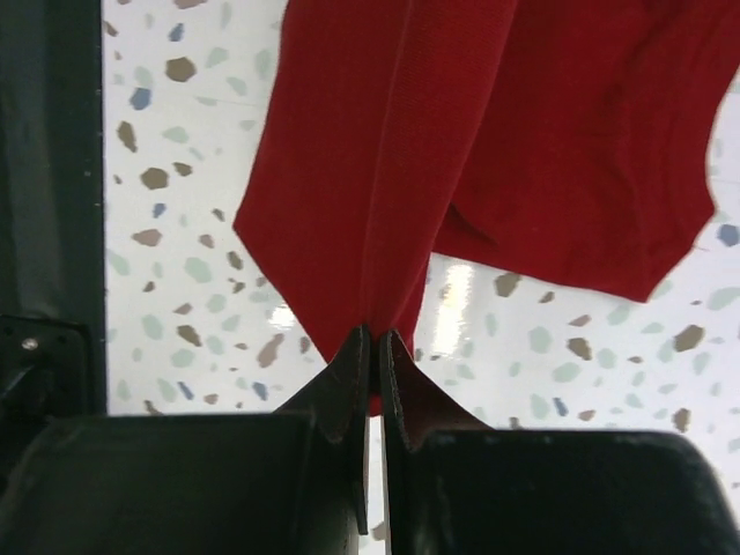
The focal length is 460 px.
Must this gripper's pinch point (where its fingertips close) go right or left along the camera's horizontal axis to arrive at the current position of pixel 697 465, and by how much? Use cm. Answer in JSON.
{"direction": "right", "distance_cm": 2.4}

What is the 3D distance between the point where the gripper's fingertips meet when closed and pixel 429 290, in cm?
16.1

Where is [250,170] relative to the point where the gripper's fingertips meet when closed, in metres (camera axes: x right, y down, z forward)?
(-0.082, -0.091, 0.143)

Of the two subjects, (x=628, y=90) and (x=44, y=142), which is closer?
(x=628, y=90)

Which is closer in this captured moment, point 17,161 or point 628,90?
point 628,90

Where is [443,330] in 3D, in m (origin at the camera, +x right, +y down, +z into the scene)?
(0.044, 0.031, 0.313)

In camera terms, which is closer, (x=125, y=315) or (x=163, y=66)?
(x=163, y=66)

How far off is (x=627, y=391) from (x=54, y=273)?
410mm

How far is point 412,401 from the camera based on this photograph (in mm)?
86

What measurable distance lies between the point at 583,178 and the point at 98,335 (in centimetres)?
34.9

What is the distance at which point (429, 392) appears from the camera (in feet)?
0.301

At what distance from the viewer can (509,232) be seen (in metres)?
0.284

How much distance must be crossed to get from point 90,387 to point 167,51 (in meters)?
0.246

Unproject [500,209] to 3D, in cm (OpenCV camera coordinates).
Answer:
(7.4, -4.6, 28.0)

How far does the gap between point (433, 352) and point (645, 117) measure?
0.637 feet

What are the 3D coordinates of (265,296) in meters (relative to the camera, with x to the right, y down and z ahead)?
(-0.079, 0.008, 0.315)

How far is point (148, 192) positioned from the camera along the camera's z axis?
0.988 feet

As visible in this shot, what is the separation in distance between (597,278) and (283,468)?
29.5 centimetres

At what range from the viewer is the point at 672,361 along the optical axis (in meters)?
0.306

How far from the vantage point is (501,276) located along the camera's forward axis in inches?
11.80

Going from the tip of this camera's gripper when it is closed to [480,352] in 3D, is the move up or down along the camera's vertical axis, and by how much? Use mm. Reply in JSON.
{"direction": "down", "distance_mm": 29}

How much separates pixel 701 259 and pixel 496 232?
0.133m

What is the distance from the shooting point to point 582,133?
0.264 metres

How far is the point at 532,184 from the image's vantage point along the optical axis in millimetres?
275

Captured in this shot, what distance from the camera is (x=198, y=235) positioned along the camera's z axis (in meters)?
0.307
